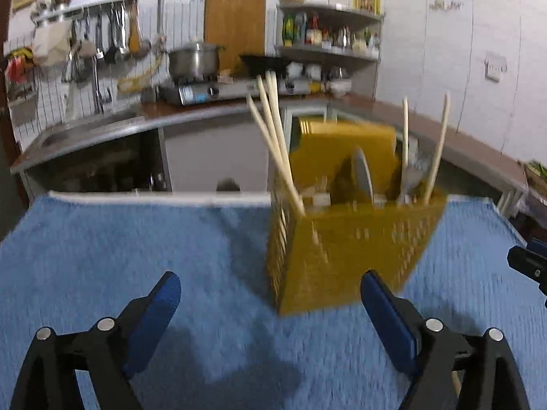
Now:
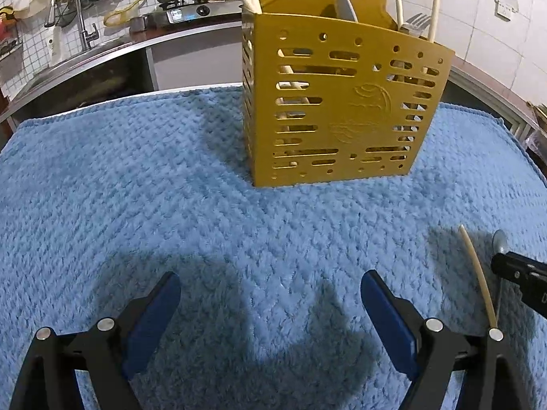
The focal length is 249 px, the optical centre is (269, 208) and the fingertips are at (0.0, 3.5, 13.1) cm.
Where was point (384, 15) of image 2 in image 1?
[392, 156]
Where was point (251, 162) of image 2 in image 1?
[277, 298]
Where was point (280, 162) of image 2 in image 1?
[301, 301]
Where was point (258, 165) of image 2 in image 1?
[283, 303]
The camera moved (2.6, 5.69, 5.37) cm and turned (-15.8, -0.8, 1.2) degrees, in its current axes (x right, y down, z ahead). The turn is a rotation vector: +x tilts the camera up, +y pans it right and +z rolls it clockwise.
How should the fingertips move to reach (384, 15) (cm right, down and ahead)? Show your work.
Match in image 1: (392, 156)
Lens distortion: too large to triangulate
Depth ≈ 15.4 cm
Right of the camera ≈ 10.4 cm
Down from the camera ≈ -17.5 cm
Offset = (right, down, depth) - fingertips = (10.4, -17.5, 15.4) - (0.0, 3.5, 13.1) = (10.4, -21.0, 2.3) cm
Between the fingers? no
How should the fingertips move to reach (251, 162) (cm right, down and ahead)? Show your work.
Match in image 1: (277, 298)
Lens distortion: too large to triangulate
Depth ≈ 19.8 cm
Right of the camera = (x - centre x) × depth / focal length = (251 - 269) × 19.8 / 249 = -1.4 cm
Down from the camera = (y - centre y) × depth / focal length = (162 - 208) × 19.8 / 249 = -3.7 cm
Offset = (right, down, depth) - fingertips = (-1.4, -3.7, 19.8) - (0.0, 3.5, 13.1) = (-1.4, -7.2, 6.7) cm
Between the fingers? no
